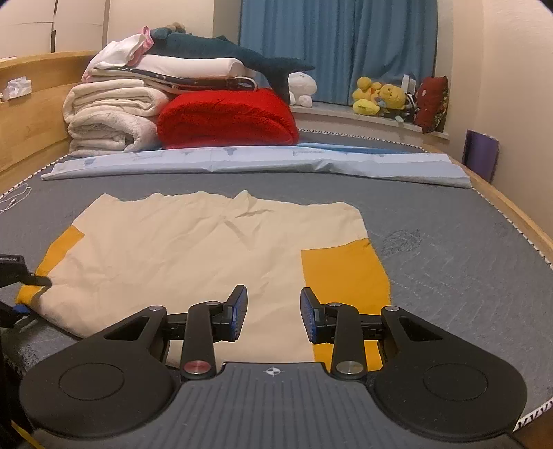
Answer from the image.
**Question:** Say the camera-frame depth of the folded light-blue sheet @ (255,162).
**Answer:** 854 mm

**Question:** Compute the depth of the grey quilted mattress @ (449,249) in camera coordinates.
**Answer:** 478 mm

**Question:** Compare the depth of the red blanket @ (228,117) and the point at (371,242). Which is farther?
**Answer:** the red blanket @ (228,117)

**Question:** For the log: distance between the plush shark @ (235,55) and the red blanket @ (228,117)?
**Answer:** 375 mm

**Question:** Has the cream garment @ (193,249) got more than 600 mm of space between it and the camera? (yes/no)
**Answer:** no

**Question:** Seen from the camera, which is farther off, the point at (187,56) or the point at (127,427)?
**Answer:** the point at (187,56)

